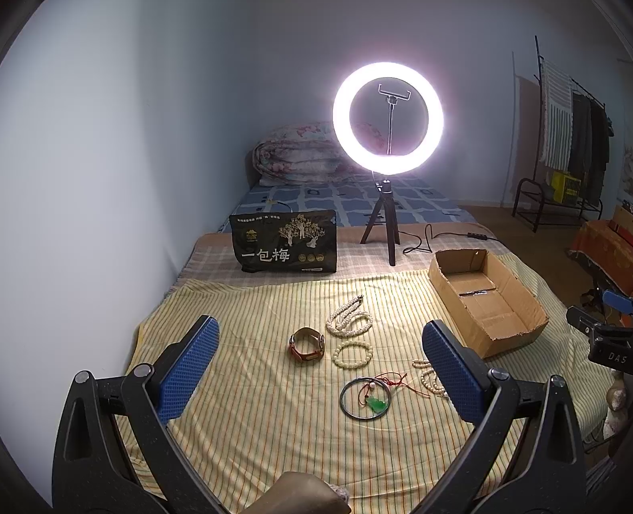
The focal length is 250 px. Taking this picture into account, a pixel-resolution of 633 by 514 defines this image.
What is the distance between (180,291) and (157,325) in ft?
0.332

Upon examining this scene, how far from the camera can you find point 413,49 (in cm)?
121.2

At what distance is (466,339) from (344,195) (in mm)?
872

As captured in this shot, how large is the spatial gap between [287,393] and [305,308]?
179mm

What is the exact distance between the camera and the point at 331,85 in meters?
1.366

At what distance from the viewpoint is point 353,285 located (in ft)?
1.694

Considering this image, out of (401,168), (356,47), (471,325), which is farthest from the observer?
(356,47)

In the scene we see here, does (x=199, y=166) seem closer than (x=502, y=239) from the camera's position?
Yes

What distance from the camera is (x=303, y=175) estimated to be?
1249 mm

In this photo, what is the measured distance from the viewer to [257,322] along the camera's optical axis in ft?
1.408

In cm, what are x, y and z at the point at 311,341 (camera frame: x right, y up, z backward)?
(-0.9, -14.0, -39.4)

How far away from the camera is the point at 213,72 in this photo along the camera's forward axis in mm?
682

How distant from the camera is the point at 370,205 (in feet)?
3.260

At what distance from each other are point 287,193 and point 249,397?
0.993 metres

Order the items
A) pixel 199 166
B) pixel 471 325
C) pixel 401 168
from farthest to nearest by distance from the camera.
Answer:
pixel 199 166 > pixel 401 168 > pixel 471 325

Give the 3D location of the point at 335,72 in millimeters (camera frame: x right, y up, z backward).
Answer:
(129, 1234, -1312)

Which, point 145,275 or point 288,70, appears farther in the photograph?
point 288,70

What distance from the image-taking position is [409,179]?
1.374 m

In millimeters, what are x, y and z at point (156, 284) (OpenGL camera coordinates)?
(-360, -65, -471)

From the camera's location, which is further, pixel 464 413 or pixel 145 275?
pixel 145 275

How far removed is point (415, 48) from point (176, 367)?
208.1 centimetres

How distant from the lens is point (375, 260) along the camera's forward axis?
59.8 centimetres

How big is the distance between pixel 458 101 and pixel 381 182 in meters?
1.663
